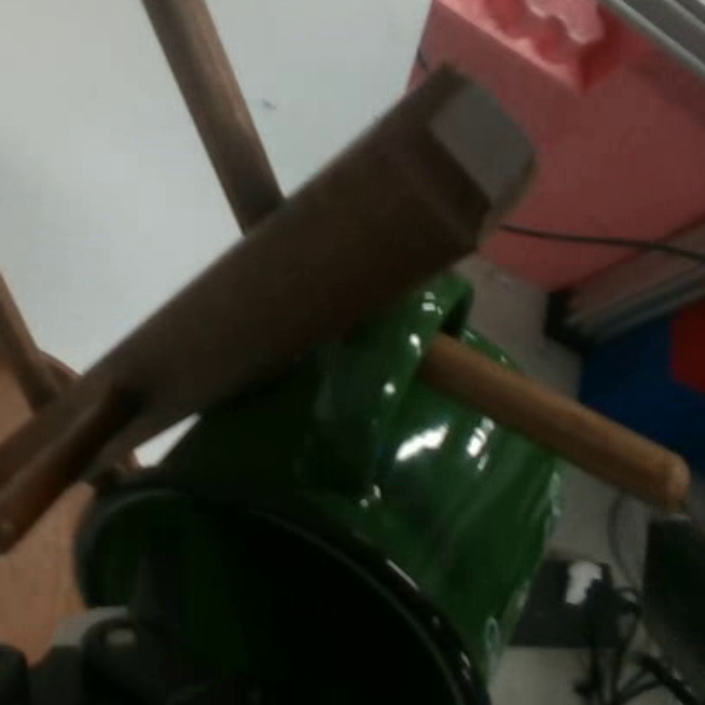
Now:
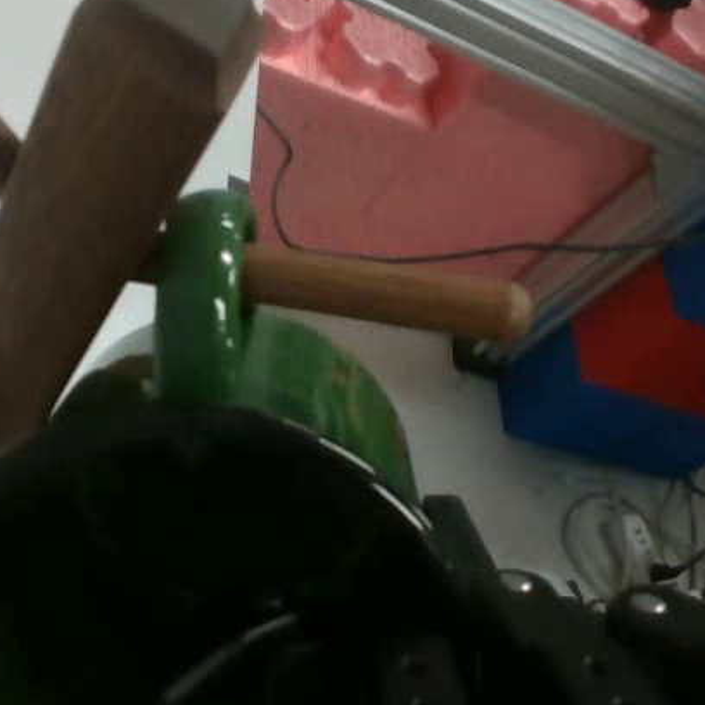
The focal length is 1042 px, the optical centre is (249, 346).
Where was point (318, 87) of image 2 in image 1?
[477, 28]
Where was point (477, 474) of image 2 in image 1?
hidden
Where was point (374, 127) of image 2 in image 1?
[522, 79]
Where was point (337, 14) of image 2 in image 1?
out of view
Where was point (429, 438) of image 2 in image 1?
hidden
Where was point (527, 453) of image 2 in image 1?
hidden
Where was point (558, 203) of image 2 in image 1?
[691, 194]
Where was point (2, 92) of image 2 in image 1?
out of view
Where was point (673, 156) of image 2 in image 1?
out of view
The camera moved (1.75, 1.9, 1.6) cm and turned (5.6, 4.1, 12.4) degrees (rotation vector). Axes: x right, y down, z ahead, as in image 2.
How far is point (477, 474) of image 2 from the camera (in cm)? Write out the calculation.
Match in image 1: hidden, so can't triangulate
Depth by eye ≈ 132.4 cm
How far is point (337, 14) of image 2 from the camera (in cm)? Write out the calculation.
Match in image 1: out of view, so can't triangulate
Depth by eye ≈ 110.5 cm
